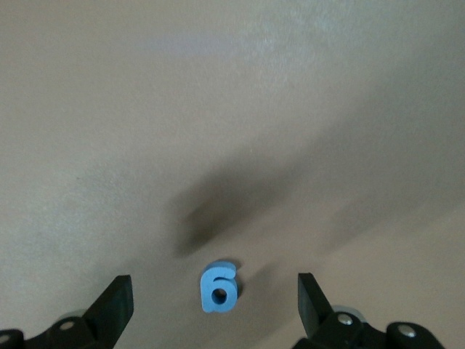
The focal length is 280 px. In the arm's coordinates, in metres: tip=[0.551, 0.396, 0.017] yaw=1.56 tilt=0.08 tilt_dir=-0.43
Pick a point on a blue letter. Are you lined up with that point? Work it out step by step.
Blue letter: at (219, 286)
Spot straight below the gripper: (217, 264)
Gap right in the picture ≈ 0.000 m
Gap up in the picture ≈ -0.014 m
Picture right, in the arm's axes = (cos(yaw), sin(yaw)) = (cos(1.56), sin(1.56)) = (0.011, 1.000)
Picture up, in the arm's axes = (-sin(yaw), cos(yaw)) = (-1.000, 0.011)
Move = gap right × picture right + gap up × picture up = 0.000 × (0.011, 1.000) + (-0.014) × (-1.000, 0.011) = (0.014, 0.000) m
Goal = tip + move = (0.551, 0.396) + (0.014, 0.000) = (0.565, 0.396) m
Length of the move = √(0.014² + 0.000²) = 0.014 m
Lined up (within 0.02 m)? 0.014 < 0.02, so yes
